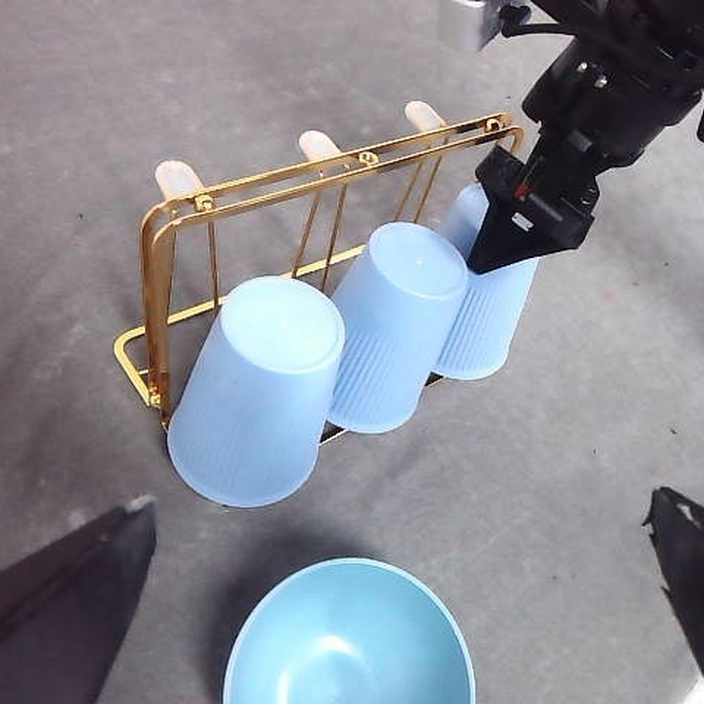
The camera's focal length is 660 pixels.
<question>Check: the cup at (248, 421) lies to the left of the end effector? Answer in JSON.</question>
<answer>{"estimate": true}</answer>
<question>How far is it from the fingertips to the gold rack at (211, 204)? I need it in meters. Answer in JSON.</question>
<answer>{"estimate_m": 0.213}</answer>
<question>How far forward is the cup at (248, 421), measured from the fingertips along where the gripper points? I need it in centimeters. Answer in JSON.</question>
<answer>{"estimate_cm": 17.3}</answer>
